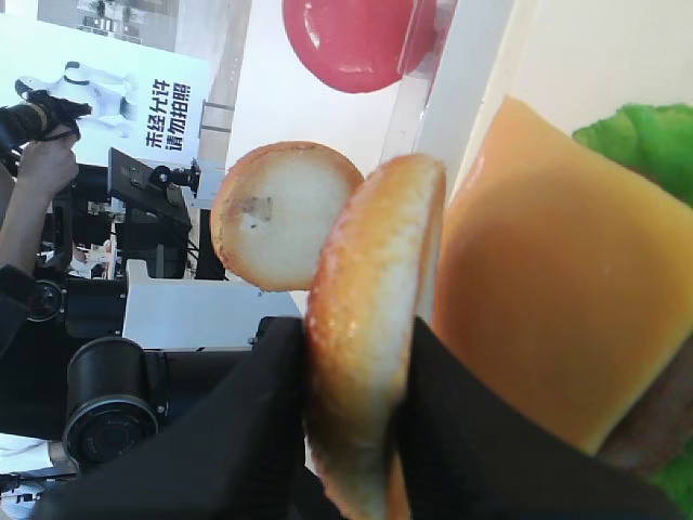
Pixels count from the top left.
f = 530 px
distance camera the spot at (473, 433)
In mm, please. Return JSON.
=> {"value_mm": 72}
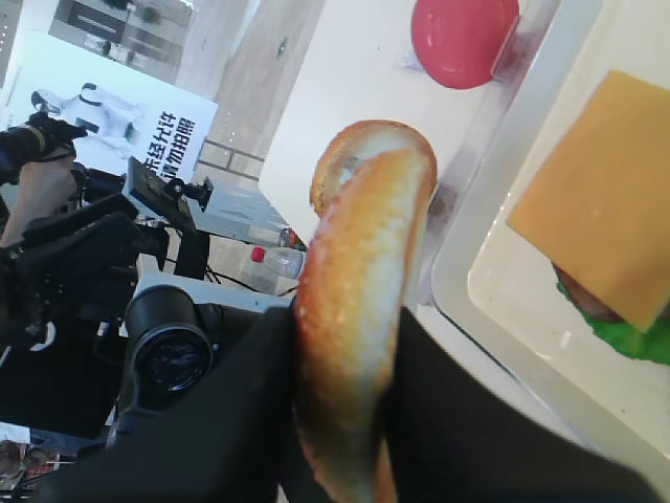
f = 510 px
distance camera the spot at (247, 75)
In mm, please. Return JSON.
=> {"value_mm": 4039}
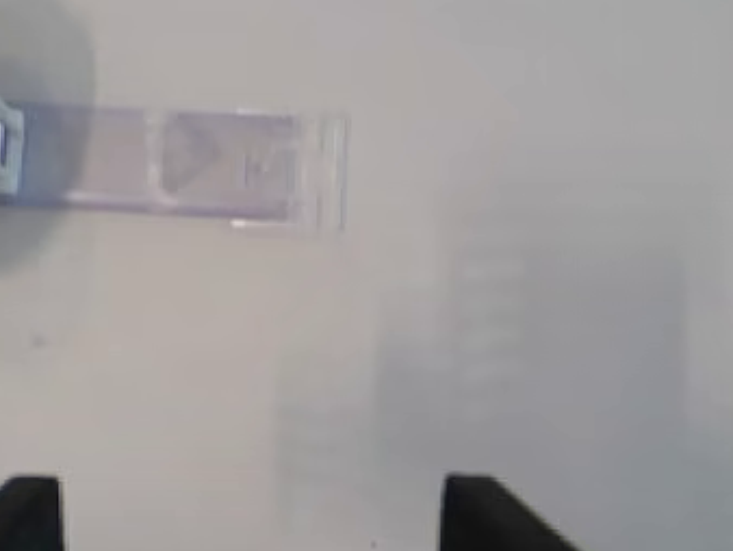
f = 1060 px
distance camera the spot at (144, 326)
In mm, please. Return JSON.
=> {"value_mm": 339}
